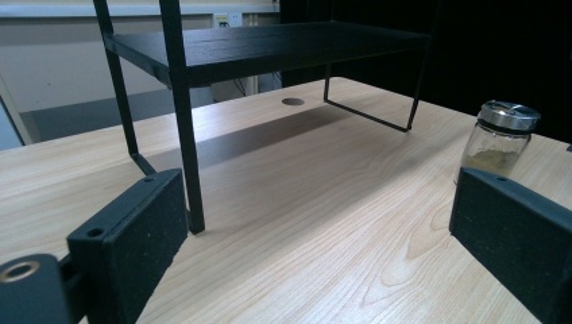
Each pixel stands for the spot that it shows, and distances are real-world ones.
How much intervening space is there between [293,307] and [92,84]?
156.6 centimetres

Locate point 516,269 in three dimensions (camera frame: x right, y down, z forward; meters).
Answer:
(0.060, 0.028, 0.075)

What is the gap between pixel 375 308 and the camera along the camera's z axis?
0.293m

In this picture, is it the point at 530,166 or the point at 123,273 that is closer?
the point at 123,273

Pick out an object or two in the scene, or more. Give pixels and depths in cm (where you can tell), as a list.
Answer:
- small glass spice jar [498,138]
- black two-level metal shelf [270,46]: 40.3 cm

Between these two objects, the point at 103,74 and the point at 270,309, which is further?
the point at 103,74

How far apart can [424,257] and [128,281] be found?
14.27 inches

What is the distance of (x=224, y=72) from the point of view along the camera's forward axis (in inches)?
12.55

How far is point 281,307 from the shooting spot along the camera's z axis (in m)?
0.288

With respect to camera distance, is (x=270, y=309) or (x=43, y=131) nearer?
(x=270, y=309)

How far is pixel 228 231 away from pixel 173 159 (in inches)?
8.81

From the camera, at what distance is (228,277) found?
0.316 metres

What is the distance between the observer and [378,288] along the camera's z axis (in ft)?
1.026

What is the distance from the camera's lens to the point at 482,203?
3.37 inches

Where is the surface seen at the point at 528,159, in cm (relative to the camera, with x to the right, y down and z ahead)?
(48.6, -0.5, 58.4)

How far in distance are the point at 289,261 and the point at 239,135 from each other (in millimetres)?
349

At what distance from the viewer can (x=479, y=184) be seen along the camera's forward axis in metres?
0.087

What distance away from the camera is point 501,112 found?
0.430 metres
